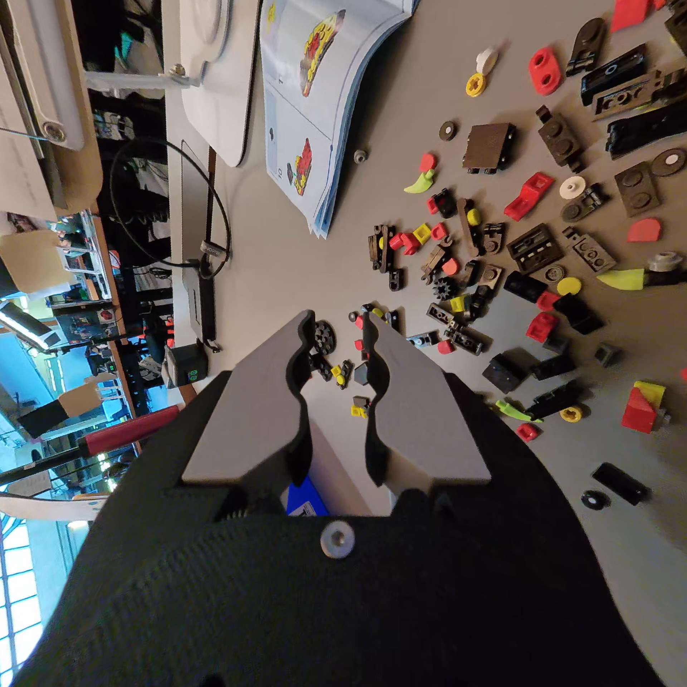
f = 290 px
**Question:** Check if point (332, 79) is closer to camera than the grey table at (282, 260).
**Answer:** yep

**Question:** Between the grey table at (282, 260) and point (352, 368), what's the distance, in metres?
**Answer:** 0.129 meters

**Question:** Is the distance from the camera to point (139, 376) greater than the distance to point (365, 361)?
**Answer:** yep

